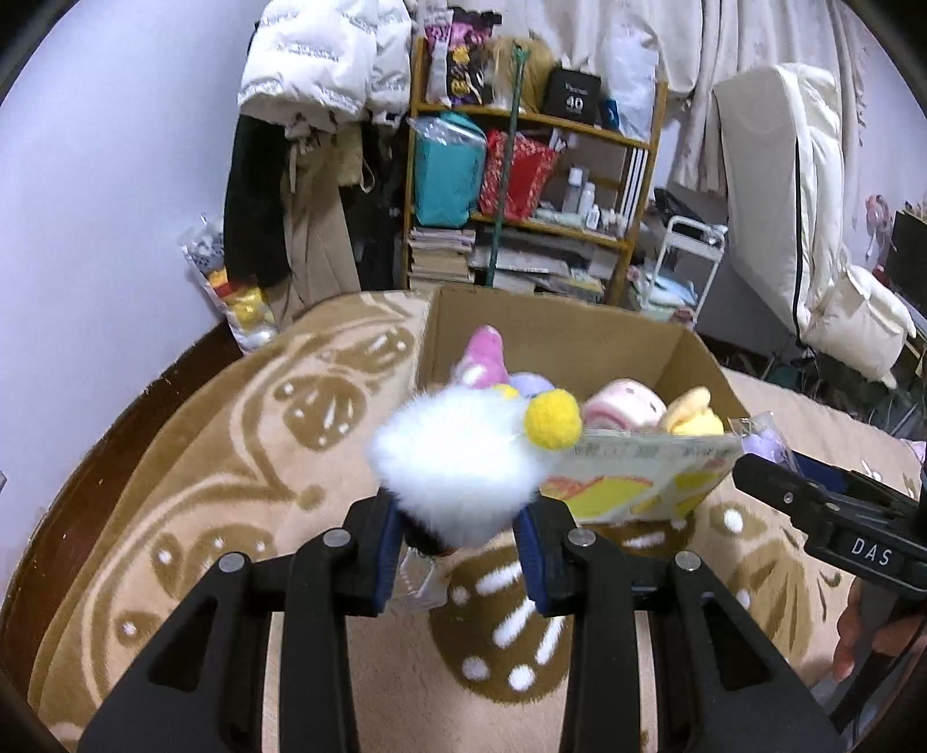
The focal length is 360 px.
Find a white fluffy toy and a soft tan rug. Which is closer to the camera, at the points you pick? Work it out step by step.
White fluffy toy: at (462, 456), depth ≈ 9.4 cm
Soft tan rug: at (259, 464), depth ≈ 27.1 cm
Compare the depths: 9.4 < 27.1
Closer to the camera: white fluffy toy
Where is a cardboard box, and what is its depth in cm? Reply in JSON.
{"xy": [616, 474], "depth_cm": 20.1}
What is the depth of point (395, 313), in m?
0.49
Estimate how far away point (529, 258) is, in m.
1.05
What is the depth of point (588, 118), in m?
0.75
